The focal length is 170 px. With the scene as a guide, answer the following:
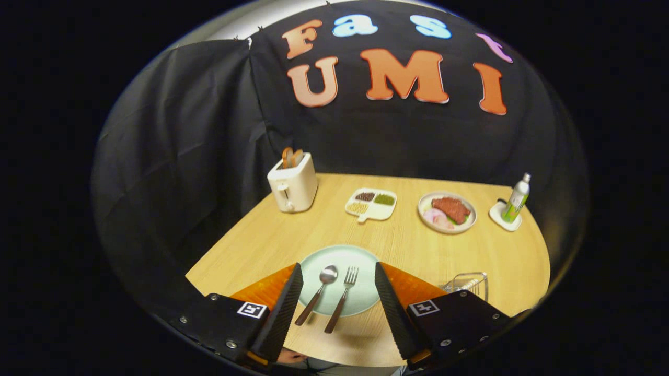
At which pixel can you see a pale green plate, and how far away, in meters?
(355, 258), 0.384 meters

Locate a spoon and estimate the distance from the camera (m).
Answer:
[320, 290], 0.309 m

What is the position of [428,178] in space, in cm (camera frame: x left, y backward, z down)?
(-42.4, -73.6, -9.1)

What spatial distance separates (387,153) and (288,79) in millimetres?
685

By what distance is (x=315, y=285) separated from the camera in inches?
12.91

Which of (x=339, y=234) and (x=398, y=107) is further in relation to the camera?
(x=398, y=107)

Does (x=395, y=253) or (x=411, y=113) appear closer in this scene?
(x=395, y=253)

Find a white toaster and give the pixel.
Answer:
(292,183)

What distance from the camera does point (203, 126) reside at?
56.8cm

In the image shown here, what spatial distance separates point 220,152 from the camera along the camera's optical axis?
28.91 inches

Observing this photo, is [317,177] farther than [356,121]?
Yes

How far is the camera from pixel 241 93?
68.5 centimetres

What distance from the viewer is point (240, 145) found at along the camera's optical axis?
2.770 feet

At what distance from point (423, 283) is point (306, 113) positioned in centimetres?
91.0

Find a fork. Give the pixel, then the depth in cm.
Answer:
(343, 296), 29.4 cm

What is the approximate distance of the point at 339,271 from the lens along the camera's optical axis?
1.182ft

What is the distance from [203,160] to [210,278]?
0.642m

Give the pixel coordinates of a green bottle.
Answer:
[516,199]

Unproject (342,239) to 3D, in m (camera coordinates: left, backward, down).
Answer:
(-0.007, -0.469, 0.144)

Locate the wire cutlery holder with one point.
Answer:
[468, 283]

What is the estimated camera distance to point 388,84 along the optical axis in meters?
0.541

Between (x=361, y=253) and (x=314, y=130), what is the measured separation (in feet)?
2.385

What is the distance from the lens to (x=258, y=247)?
46.7 centimetres
